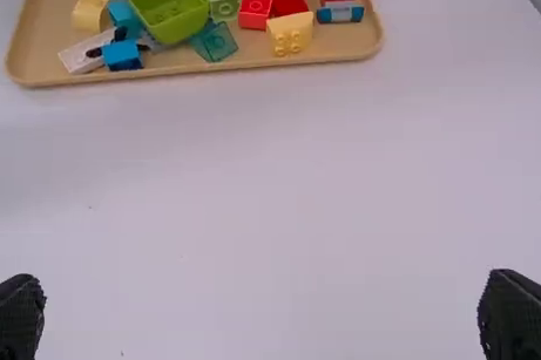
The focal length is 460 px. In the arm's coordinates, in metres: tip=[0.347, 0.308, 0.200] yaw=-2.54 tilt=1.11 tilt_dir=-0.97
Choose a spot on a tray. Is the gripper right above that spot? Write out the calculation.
Tray: pixel (178, 67)
Going straight down, the gripper lands: below the image
Offset right in the image: about -0.084 m
Offset up in the image: about 0.288 m
Image right, in the arm's axes = (cos(yaw), sin(yaw)) = (cos(-2.54), sin(-2.54)) = (-0.824, -0.566)
Image up, in the arm's axes = (-sin(yaw), cos(yaw)) = (0.566, -0.824)
Move = offset right * image right + offset up * image up = -0.084 * (-0.824, -0.566) + 0.288 * (0.566, -0.824) = (0.232, -0.190) m
Goal = tip + move = (0.347, 0.308) + (0.232, -0.190) = (0.579, 0.118) m
Length of the move = sqrt(0.232^2 + (-0.190)^2) = 0.300 m
Lined up (within 0.02 m)? 0.300 >= 0.02, so no
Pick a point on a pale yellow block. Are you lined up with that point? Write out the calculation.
Pale yellow block: pixel (290, 33)
Going straight down, the gripper lands: below the image
Offset right in the image: about 0.023 m
Offset up in the image: about 0.315 m
Image right, in the arm's axes = (cos(yaw), sin(yaw)) = (cos(-2.54), sin(-2.54)) = (-0.824, -0.566)
Image up, in the arm's axes = (-sin(yaw), cos(yaw)) = (0.566, -0.824)
Move = offset right * image right + offset up * image up = 0.023 * (-0.824, -0.566) + 0.315 * (0.566, -0.824) = (0.159, -0.273) m
Goal = tip + move = (0.347, 0.308) + (0.159, -0.273) = (0.506, 0.035) m
Length of the move = sqrt(0.159^2 + (-0.273)^2) = 0.316 m
Lined up (within 0.02 m)? 0.316 >= 0.02, so no
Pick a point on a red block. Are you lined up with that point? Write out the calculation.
Red block: pixel (255, 11)
Going straight down, the gripper lands: below the image
Offset right in the image: about -0.011 m
Offset up in the image: about 0.353 m
Image right, in the arm's axes = (cos(yaw), sin(yaw)) = (cos(-2.54), sin(-2.54)) = (-0.824, -0.566)
Image up, in the arm's axes = (-sin(yaw), cos(yaw)) = (0.566, -0.824)
Move = offset right * image right + offset up * image up = -0.011 * (-0.824, -0.566) + 0.353 * (0.566, -0.824) = (0.209, -0.285) m
Goal = tip + move = (0.347, 0.308) + (0.209, -0.285) = (0.556, 0.023) m
Length of the move = sqrt(0.209^2 + (-0.285)^2) = 0.353 m
Lined up (within 0.02 m)? 0.353 >= 0.02, so no
